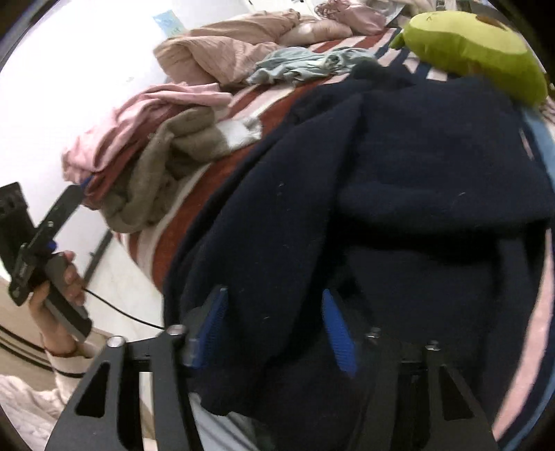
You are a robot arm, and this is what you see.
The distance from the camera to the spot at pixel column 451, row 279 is 3.2 in.
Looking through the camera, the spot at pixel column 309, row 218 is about 4.7 in away.
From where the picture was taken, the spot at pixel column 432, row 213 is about 3.2 in away.
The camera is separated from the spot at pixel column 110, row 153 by 7.6 in.
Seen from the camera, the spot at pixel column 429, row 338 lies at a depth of 3.0 in.
